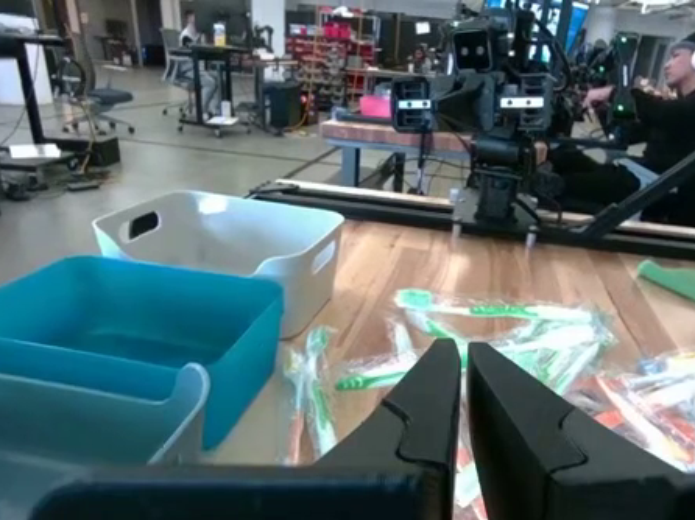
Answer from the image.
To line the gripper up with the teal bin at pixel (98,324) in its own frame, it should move 283 mm to the left and 123 mm down.
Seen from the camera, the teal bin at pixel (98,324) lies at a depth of 430 mm.
